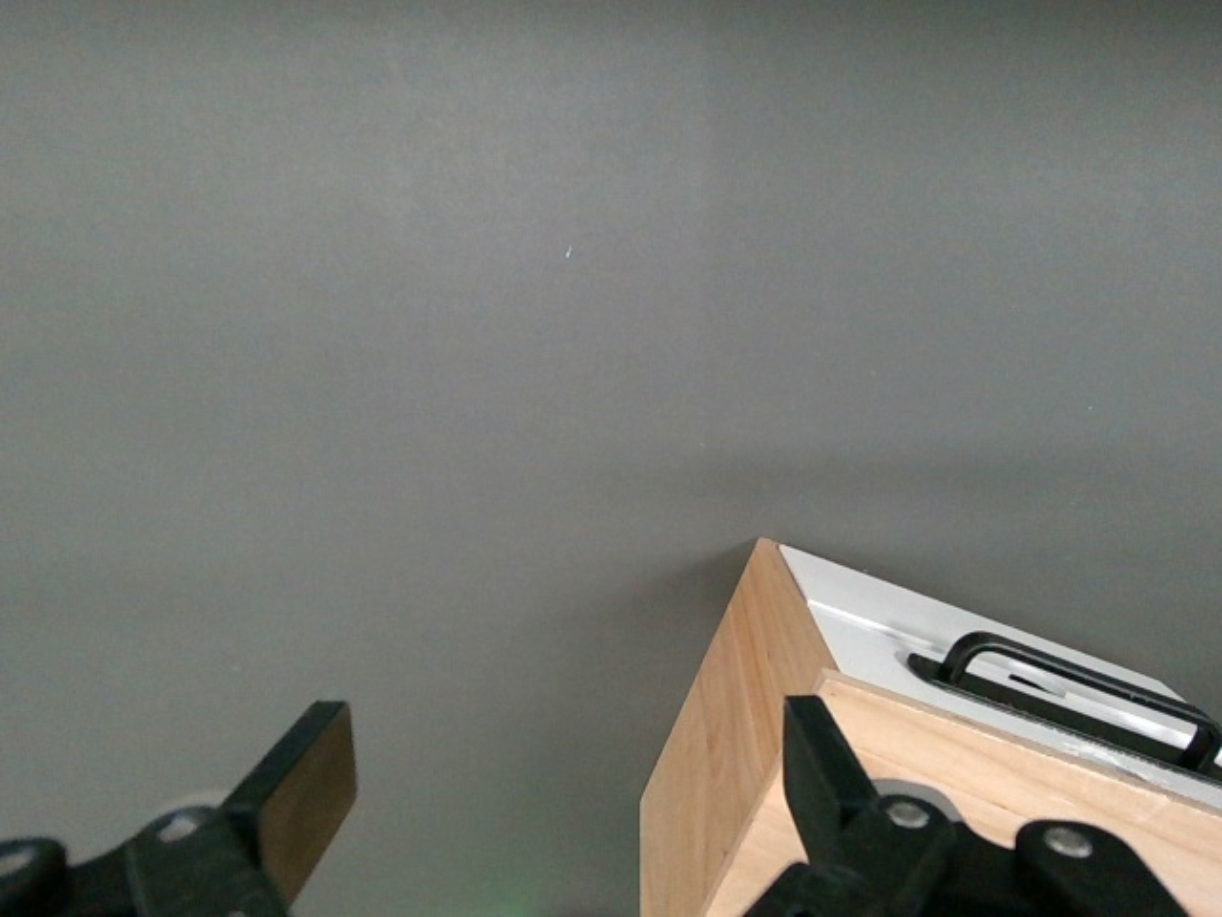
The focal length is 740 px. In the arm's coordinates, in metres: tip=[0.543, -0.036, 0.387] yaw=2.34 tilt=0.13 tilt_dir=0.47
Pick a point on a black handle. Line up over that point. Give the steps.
Black handle: pixel (1159, 705)
Spot straight below the gripper: (624, 436)
Error right in the picture ≈ 0.317 m
Error up in the picture ≈ -0.138 m
Picture right, in the arm's axes = (cos(yaw), sin(yaw)) = (cos(2.34), sin(2.34)) = (-0.696, 0.718)
Picture up, in the arm's axes = (-sin(yaw), cos(yaw)) = (-0.718, -0.696)
Move = error right × picture right + error up × picture up = 0.317 × (-0.696, 0.718) + (-0.138) × (-0.718, -0.696) = (-0.122, 0.324) m
Goal = tip + move = (0.543, -0.036) + (-0.122, 0.324) = (0.421, 0.288) m
Distance to move = √((-0.122)² + 0.324²) = 0.346 m
Already lined up (within 0.02 m)? 0.346 ≥ 0.02, so no
